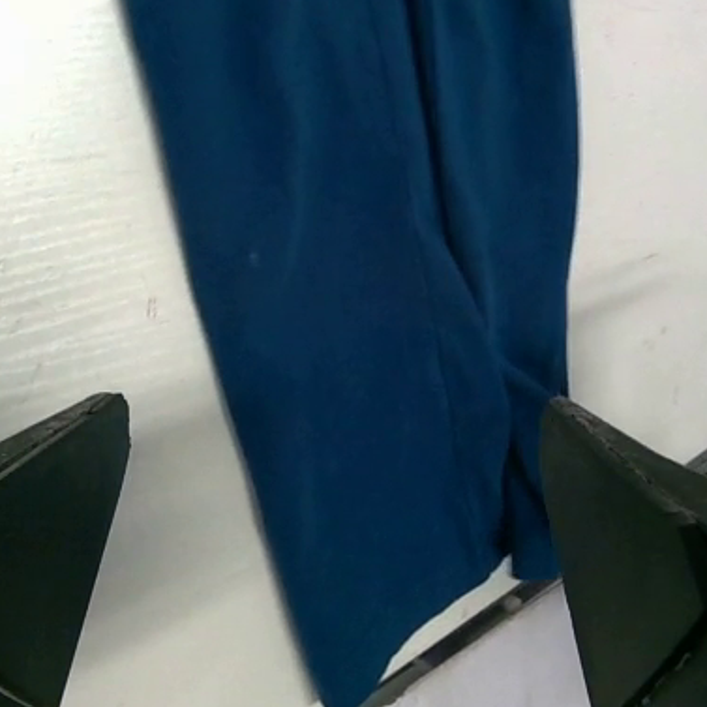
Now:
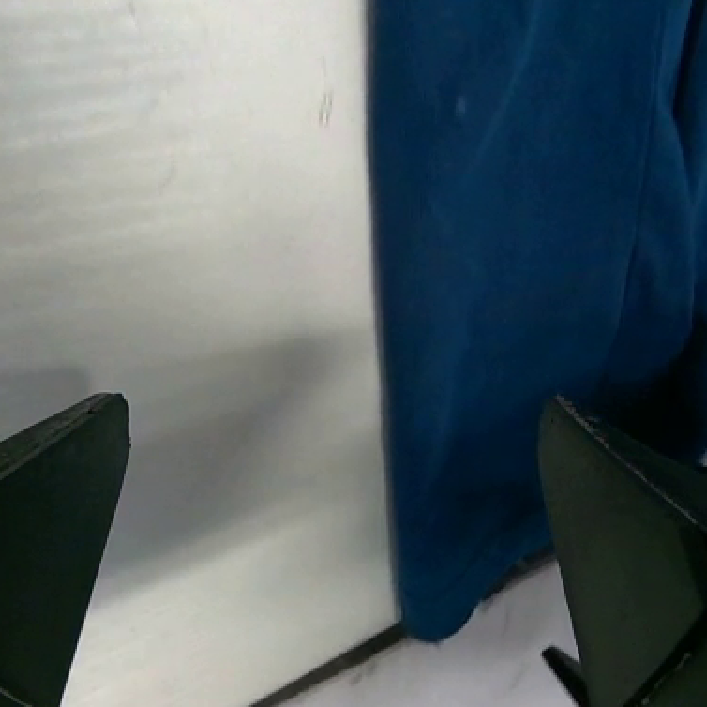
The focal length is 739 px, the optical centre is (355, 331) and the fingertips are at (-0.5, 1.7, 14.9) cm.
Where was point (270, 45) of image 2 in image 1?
[102, 269]
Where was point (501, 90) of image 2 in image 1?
[287, 245]
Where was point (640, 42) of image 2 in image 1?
[393, 192]
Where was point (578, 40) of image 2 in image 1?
[340, 199]
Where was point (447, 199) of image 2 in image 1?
[260, 325]
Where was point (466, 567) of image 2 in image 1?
[366, 630]
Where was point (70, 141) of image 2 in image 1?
out of view
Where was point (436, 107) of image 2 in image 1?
[233, 259]
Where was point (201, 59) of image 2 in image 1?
[50, 287]
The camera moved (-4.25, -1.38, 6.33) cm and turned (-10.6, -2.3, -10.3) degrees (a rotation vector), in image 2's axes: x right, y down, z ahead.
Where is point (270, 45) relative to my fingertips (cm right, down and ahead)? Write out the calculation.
In image 1: (102, 269)
Lens distortion: small
With the camera's turn undone = (102, 269) rotated by (10.6, 2.3, 10.3) degrees = (153, 86)
Disparity in x = 153 - 270 = -117 px
Pixels from centre = 153 - 355 = -202 px
Depth = (focal length × move right - pixels from centre × move ahead) / disparity = (739 × (-4.25) - (-202) × 6.33) / (-117) = (-3140.75 - (-1278.66)) / (-117) = -1862.09 / (-117) = 15.9 cm
Right of the camera = (x - centre x) × depth / focal length = (270 - 355) × 15.9 / 739 = -1.8 cm
Down from the camera = (y - centre y) × depth / focal length = (45 - 331) × 15.9 / 739 = -6.2 cm
Offset = (right, down, depth) - fingertips = (-1.8, -6.2, 15.9) - (-0.5, 1.7, 14.9) = (-1.3, -7.9, 1.0) cm
Between the fingers? no
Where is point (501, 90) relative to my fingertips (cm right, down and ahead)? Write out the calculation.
In image 1: (287, 245)
Lens distortion: small
With the camera's turn undone = (287, 245) rotated by (10.6, 2.3, 10.3) degrees = (344, 94)
Disparity in x = 344 - 501 = -157 px
Pixels from centre = 344 - 355 = -11 px
Depth = (focal length × move right - pixels from centre × move ahead) / disparity = (739 × (-4.25) - (-11) × 6.33) / (-157) = (-3140.75 - (-69.63)) / (-157) = -3071.12 / (-157) = 19.6 cm
Right of the camera = (x - centre x) × depth / focal length = (501 - 355) × 19.6 / 739 = 3.9 cm
Down from the camera = (y - centre y) × depth / focal length = (90 - 331) × 19.6 / 739 = -6.4 cm
Offset = (right, down, depth) - fingertips = (3.9, -6.4, 19.6) - (-0.5, 1.7, 14.9) = (4.4, -8.1, 4.7) cm
Between the fingers? no
